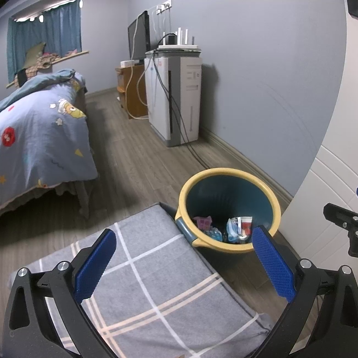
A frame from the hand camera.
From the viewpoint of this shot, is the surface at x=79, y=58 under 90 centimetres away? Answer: no
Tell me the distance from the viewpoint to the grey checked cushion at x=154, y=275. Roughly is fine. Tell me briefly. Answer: Around 30 centimetres.
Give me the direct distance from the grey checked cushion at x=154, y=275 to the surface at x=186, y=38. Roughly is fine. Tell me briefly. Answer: Roughly 128 centimetres.
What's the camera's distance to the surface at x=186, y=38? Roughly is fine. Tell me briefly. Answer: Its depth is about 86 centimetres.
